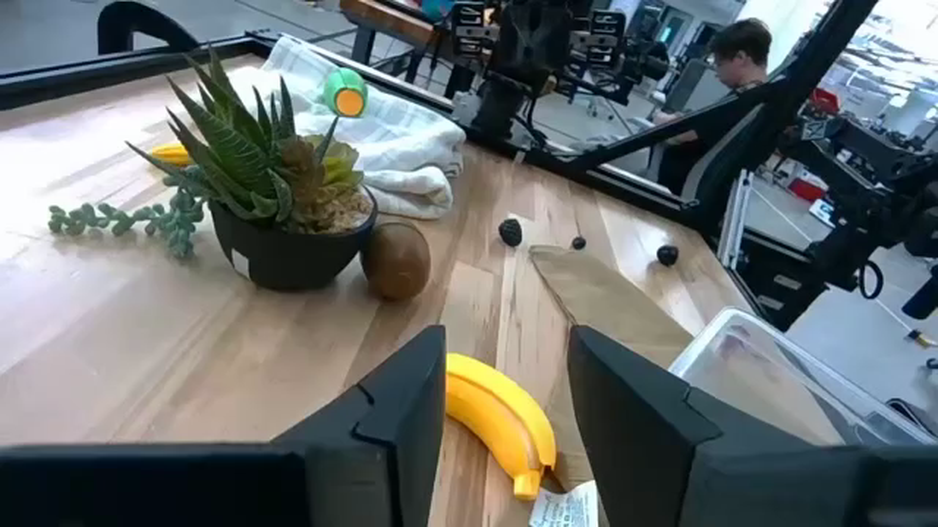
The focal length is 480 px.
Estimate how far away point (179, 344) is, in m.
0.25
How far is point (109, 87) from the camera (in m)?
0.45
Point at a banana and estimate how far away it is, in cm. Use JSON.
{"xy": [490, 404], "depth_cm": 25.6}
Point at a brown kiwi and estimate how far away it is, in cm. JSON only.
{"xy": [396, 255], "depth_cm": 31.6}
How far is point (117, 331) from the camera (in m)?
0.24
